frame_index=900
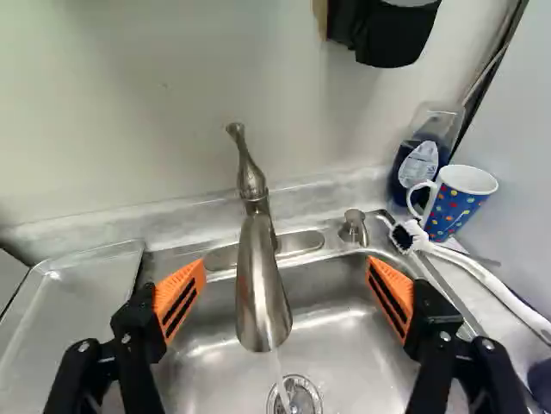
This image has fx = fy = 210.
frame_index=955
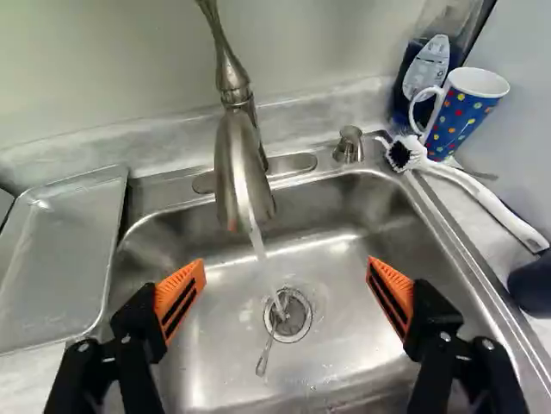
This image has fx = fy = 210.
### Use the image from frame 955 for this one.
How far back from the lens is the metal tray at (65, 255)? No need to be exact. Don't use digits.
Thirty-five centimetres.

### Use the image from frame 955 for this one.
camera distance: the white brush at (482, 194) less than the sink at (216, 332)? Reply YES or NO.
YES.

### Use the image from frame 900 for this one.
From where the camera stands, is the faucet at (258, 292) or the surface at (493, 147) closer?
The faucet at (258, 292).

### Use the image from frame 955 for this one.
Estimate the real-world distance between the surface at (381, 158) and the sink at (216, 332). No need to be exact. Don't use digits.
Fifty-three centimetres.

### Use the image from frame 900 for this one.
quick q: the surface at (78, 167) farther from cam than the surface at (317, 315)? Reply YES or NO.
NO.

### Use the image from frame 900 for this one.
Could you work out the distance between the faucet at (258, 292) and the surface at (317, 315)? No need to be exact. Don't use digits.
Forty-one centimetres.

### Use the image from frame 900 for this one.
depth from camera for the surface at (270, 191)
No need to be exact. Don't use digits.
Forty-five centimetres.

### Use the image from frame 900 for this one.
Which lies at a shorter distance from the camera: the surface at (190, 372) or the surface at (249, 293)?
The surface at (249, 293).

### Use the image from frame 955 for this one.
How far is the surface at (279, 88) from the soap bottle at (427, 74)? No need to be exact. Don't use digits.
Twenty-seven centimetres.

